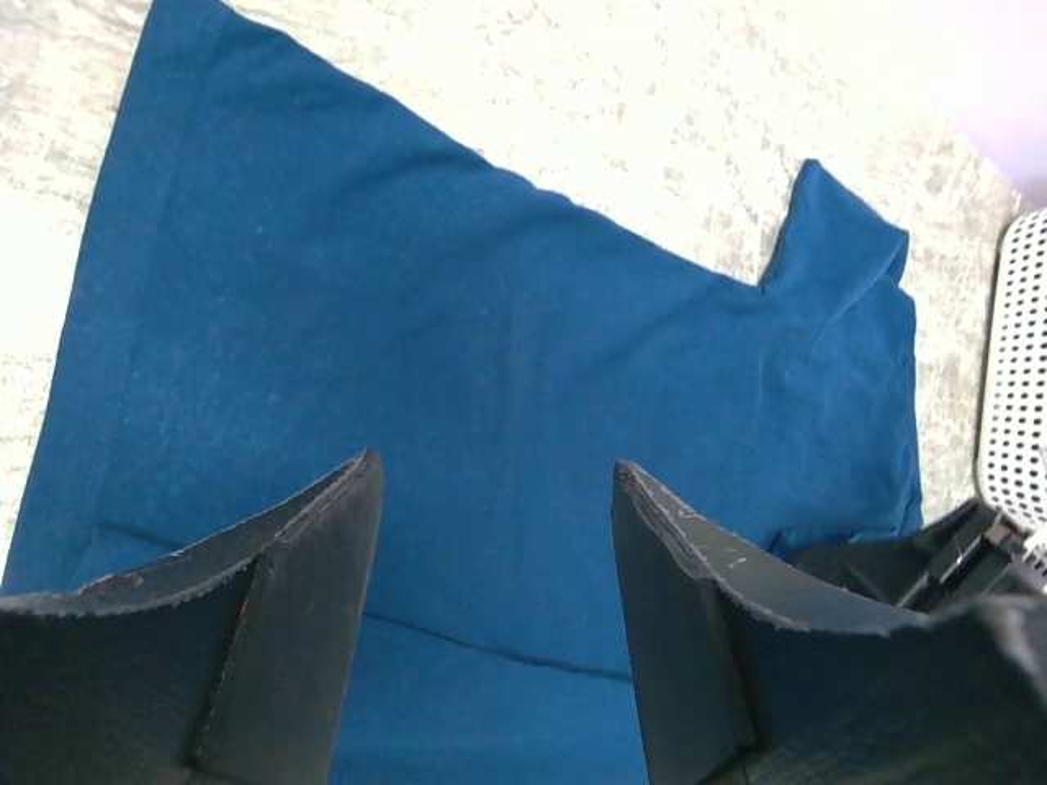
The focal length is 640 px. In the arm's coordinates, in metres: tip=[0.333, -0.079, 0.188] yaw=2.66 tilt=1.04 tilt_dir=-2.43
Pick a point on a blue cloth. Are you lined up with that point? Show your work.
Blue cloth: at (314, 285)
Going straight down, the gripper lands at: (313, 449)
Gap right in the image ≈ -0.002 m
Gap up in the image ≈ 0.075 m
Image right, in the arm's axes = (cos(yaw), sin(yaw)) = (cos(2.66), sin(2.66)) = (-0.886, 0.463)
Image up, in the arm's axes = (-sin(yaw), cos(yaw)) = (-0.463, -0.886)
Move = gap right · image right + gap up · image up = -0.002 · (-0.886, 0.463) + 0.075 · (-0.463, -0.886) = (-0.033, -0.067) m
Target = tip + move = (0.333, -0.079) + (-0.033, -0.067) = (0.300, -0.146) m
Length of the move = √((-0.033)² + (-0.067)²) = 0.075 m
Lined up (within 0.02 m)? 0.075 ≥ 0.02, so no
